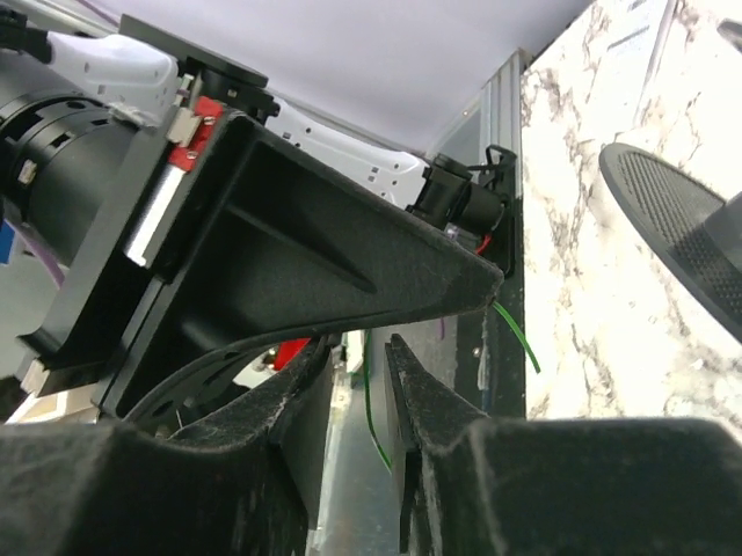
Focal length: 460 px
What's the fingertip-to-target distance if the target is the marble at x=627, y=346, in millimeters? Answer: 324 mm.
